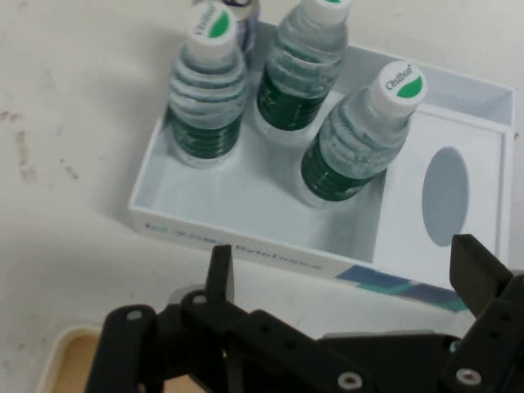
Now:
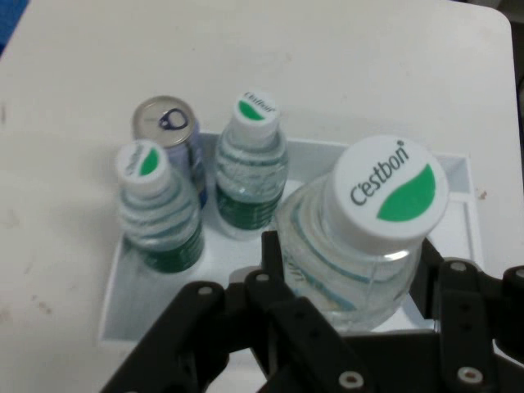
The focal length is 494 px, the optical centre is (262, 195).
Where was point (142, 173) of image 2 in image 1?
[210, 35]
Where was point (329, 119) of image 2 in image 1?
[376, 35]
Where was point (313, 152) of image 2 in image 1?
[362, 61]
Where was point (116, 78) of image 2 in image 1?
out of view
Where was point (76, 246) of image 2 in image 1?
[109, 118]
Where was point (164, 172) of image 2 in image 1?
[231, 37]
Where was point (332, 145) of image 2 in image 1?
[383, 55]
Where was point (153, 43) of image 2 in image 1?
out of view
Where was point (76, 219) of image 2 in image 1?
[112, 91]
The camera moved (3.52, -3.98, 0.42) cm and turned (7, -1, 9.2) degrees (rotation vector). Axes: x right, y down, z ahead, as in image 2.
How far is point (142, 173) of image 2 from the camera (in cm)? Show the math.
Same point in image 1: (210, 35)
Lens distortion: small
Without the rotation = (210, 35) rotated by (-7, 1, -9.2) degrees = (201, 109)
Shift in y = 109 - 173 = -64 px
Pixels from centre = 109 - 195 = -86 px
Depth = (focal length * move down - pixels from centre * move ahead) / shift = (494 * (-3.98) - (-86) * 0.42) / (-64) = (-1966.12 - (-36.12)) / (-64) = -1930 / (-64) = 30.2 cm
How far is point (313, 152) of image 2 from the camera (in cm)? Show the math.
Same point in image 1: (362, 61)
Lens distortion: small
Without the rotation = (362, 61) rotated by (-7, 1, -9.2) degrees = (351, 109)
Shift in y = 109 - 152 = -43 px
Pixels from centre = 109 - 195 = -86 px
Depth = (focal length * move down - pixels from centre * move ahead) / shift = (494 * (-3.98) - (-86) * 0.42) / (-43) = (-1966.12 - (-36.12)) / (-43) = -1930 / (-43) = 44.9 cm
